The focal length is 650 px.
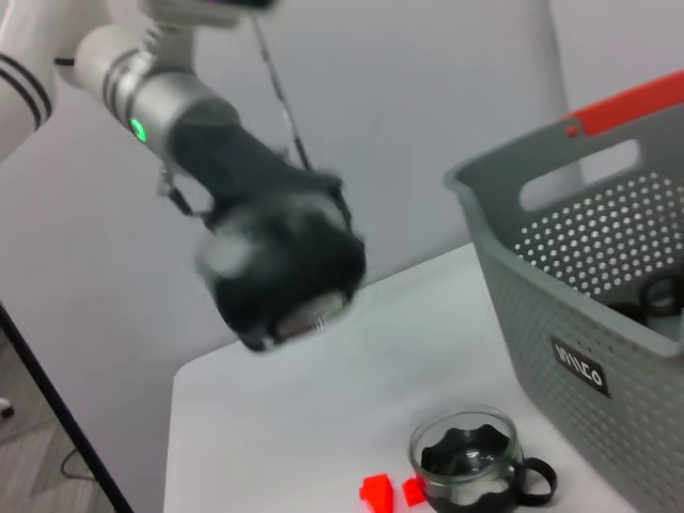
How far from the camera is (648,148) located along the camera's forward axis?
54.4 cm

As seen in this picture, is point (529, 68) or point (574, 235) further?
point (529, 68)

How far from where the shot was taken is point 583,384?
1.282 ft

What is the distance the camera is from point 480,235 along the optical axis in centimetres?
44.4

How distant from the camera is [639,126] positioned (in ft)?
1.761

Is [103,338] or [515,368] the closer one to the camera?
[515,368]

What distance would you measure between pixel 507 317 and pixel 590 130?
172 millimetres

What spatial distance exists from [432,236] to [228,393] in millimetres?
322

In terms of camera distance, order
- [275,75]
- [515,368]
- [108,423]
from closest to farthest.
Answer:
[515,368]
[275,75]
[108,423]

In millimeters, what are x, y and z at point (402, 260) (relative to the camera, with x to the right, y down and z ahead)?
(69, 0, 830)

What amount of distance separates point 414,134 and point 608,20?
0.238 metres

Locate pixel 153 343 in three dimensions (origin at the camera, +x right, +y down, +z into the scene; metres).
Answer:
(-0.238, 0.102, 0.794)

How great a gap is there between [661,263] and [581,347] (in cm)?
25.7

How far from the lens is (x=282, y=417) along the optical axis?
2.059 feet

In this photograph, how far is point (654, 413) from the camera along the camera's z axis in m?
0.325

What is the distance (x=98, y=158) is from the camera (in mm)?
704

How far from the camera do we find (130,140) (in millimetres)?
703

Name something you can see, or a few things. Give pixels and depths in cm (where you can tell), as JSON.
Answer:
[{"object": "grey floor", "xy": [42, 469], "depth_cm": 231.8}, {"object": "thin dark diagonal bar", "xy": [52, 406]}]
